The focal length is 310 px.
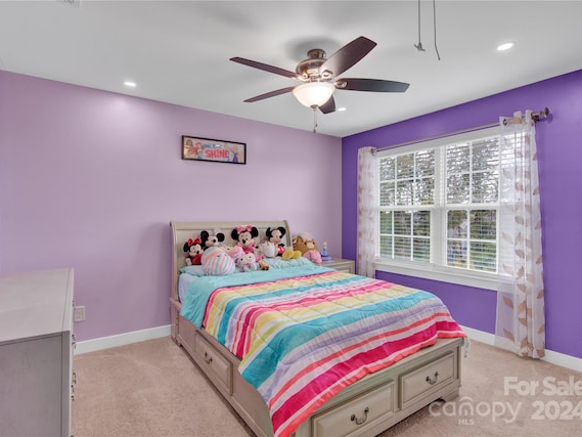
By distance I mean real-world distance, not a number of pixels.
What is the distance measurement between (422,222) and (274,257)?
1.88m

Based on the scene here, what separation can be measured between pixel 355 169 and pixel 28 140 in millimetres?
3854

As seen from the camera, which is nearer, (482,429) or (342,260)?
(482,429)

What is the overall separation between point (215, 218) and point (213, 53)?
6.13 feet

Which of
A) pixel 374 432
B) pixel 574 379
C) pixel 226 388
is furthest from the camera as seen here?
pixel 574 379

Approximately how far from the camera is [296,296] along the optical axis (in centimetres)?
234

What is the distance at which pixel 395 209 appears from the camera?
14.0 feet

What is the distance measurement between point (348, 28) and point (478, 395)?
272 cm

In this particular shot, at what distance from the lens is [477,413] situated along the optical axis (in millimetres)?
2117

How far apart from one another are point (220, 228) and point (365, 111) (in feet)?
7.12

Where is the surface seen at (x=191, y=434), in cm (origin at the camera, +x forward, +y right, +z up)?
(189, -60, -131)

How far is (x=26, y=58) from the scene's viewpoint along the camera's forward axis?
2386mm

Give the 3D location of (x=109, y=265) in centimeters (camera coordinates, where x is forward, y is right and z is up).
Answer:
(307, -180, -47)

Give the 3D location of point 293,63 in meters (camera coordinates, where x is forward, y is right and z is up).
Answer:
(2.51, 0.01, 1.23)

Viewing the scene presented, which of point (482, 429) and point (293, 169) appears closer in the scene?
point (482, 429)

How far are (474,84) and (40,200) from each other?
13.4ft

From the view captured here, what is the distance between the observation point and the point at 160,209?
3353 millimetres

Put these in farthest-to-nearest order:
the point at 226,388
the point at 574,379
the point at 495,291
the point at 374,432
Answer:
the point at 495,291, the point at 574,379, the point at 226,388, the point at 374,432

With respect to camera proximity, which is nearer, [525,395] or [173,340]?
[525,395]

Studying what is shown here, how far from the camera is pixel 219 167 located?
3750 mm

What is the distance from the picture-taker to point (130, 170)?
3178 millimetres

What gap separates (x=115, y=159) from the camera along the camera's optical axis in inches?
122

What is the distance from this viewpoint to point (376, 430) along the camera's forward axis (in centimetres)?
180
